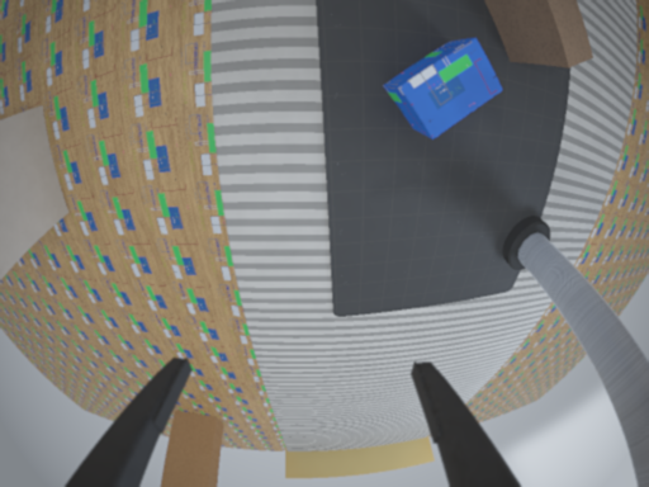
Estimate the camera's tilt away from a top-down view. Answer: Roughly 34°.
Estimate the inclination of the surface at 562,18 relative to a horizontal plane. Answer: Roughly 1°.
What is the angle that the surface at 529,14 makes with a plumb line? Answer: Roughly 0°.
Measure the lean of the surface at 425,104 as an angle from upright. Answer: Roughly 90°.
